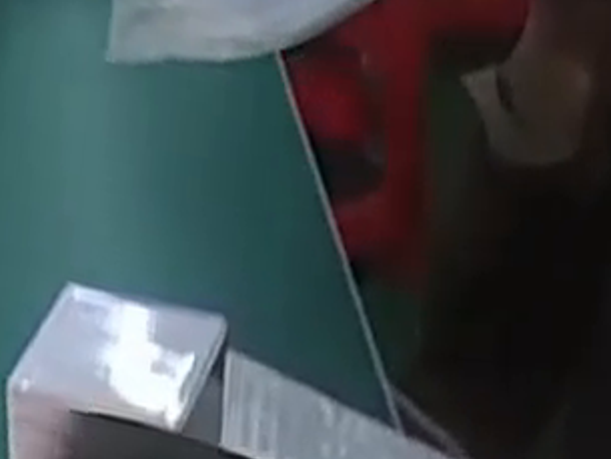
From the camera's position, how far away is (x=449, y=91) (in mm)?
1189

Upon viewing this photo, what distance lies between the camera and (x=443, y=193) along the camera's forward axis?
1220mm

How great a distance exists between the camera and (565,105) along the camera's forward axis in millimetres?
1168

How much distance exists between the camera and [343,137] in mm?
2036

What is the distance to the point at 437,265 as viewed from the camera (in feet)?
4.059

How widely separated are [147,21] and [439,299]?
2.591 feet

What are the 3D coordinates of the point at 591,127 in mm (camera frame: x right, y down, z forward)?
(204, -74, 1146)

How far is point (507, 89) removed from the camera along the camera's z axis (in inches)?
46.96

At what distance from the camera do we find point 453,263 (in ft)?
4.041

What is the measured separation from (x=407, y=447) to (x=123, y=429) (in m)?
0.405

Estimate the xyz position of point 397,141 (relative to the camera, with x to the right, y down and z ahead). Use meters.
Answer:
(0.112, -0.108, 1.927)

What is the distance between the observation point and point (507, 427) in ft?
4.076

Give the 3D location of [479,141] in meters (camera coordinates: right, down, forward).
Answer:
(0.130, -0.066, 1.193)

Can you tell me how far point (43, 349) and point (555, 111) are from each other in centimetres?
63.4

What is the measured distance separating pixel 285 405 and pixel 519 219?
420mm

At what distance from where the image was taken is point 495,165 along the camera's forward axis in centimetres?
119.6

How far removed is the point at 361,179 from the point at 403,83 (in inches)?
10.62
